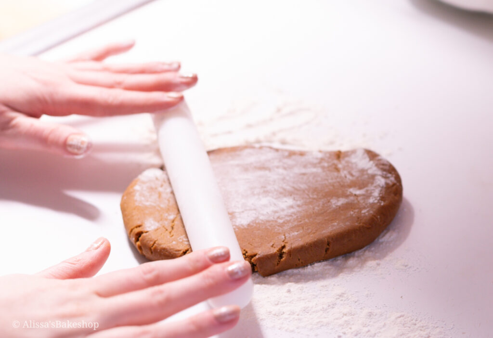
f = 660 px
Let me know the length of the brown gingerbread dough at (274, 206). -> Measured along its longest side, the brown gingerbread dough at (274, 206) is about 183 millimetres.
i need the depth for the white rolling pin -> The range from the camera to the white rolling pin is 408 millimetres.
